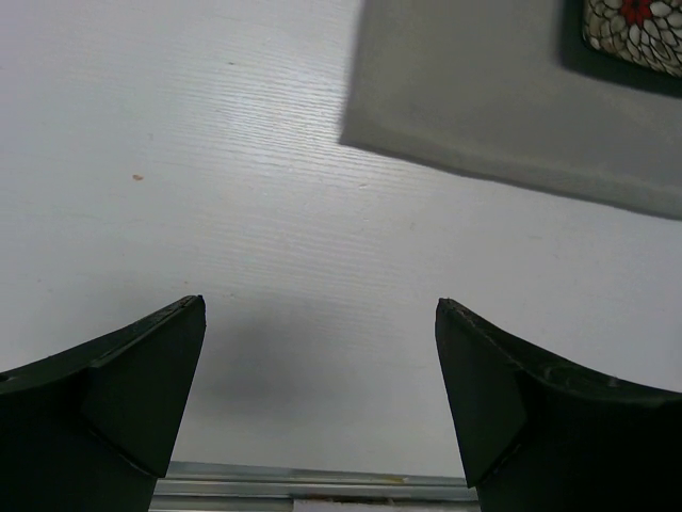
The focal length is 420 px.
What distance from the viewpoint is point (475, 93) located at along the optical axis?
11.92 inches

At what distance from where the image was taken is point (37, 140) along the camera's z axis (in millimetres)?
275

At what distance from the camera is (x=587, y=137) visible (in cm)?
31.7

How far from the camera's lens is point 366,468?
1.117 ft

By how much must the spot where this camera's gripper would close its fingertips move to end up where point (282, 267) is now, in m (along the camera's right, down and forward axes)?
(-0.031, -0.012, 0.159)

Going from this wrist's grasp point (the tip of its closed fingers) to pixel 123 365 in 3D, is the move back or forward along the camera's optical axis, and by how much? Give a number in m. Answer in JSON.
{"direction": "back", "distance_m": 0.056}

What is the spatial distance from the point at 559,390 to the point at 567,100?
315 mm

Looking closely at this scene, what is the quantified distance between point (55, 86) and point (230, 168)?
123mm

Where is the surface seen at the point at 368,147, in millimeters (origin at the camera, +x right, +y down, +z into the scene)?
(26, -82, 304)

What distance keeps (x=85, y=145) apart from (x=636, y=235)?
0.427 meters

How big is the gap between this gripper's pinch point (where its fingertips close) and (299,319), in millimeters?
169

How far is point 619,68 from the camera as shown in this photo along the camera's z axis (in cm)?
31.5

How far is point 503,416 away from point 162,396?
0.286ft

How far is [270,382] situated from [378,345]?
3.48 inches

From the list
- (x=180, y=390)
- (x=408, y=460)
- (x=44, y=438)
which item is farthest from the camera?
(x=408, y=460)

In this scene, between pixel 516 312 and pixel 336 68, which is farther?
pixel 516 312

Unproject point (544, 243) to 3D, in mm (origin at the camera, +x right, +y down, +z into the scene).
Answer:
(169, -13, 333)

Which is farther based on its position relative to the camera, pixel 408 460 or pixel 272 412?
pixel 408 460

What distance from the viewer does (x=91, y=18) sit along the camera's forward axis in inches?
10.64

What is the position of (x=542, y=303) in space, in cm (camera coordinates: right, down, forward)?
(17.2, 3.5, 34.0)

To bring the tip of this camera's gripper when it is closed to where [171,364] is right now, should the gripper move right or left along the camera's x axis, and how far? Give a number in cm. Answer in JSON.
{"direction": "left", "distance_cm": 4.1}

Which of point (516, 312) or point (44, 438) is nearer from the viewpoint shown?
point (44, 438)

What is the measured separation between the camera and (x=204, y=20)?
27.9cm

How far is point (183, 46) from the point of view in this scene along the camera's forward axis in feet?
0.917

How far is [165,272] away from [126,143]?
92 millimetres

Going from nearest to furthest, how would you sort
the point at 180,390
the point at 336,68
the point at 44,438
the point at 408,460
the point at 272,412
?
1. the point at 44,438
2. the point at 180,390
3. the point at 336,68
4. the point at 272,412
5. the point at 408,460

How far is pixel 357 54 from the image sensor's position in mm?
293
